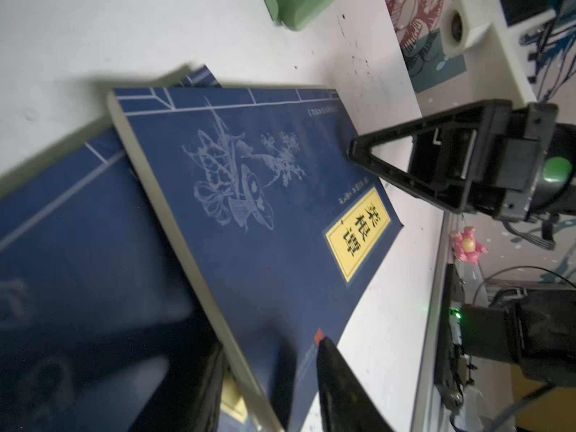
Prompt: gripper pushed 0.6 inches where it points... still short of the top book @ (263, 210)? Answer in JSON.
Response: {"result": true}

